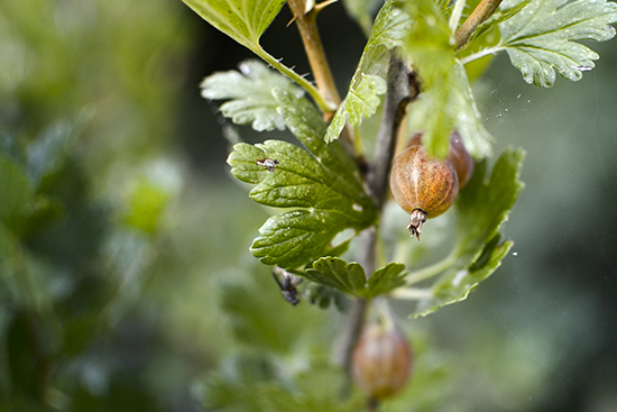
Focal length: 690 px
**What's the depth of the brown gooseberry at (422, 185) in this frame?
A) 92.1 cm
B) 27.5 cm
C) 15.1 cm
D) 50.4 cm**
C

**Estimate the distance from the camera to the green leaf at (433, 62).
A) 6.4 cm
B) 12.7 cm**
B

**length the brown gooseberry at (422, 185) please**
2.1 cm

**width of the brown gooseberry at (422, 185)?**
1.5 cm

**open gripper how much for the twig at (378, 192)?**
0.4 cm

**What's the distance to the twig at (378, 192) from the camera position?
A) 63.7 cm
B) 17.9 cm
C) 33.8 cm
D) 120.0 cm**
B

